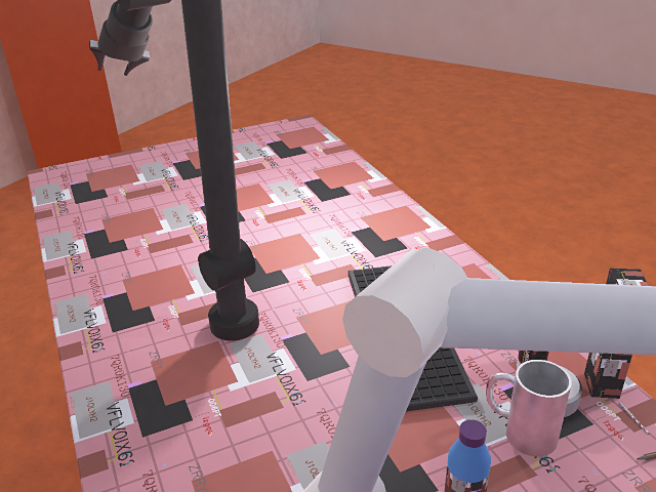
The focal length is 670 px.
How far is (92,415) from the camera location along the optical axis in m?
0.995

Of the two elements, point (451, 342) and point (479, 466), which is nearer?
point (451, 342)

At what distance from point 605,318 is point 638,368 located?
1.591 metres

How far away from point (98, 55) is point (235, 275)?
0.457m

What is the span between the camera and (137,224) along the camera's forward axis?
4.810 feet

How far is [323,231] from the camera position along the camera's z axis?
1423 millimetres

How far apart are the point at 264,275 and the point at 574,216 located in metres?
1.742

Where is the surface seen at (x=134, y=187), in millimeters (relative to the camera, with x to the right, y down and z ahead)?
(-471, -144, 1620)

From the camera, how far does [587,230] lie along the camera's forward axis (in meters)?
2.555

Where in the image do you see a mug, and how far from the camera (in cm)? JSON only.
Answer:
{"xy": [533, 409], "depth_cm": 87.1}

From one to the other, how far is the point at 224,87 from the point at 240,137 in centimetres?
95.7

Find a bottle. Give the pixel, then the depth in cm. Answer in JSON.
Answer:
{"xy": [468, 459], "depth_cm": 76.3}

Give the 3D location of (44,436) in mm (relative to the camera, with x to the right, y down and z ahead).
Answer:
(-753, 505, 1763)

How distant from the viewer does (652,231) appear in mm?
2536

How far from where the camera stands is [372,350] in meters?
0.508

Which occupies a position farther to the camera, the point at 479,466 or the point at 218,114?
the point at 218,114

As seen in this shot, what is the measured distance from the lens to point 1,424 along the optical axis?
1800mm

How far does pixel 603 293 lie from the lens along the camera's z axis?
20.50 inches

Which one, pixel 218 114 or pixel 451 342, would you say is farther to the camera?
pixel 218 114
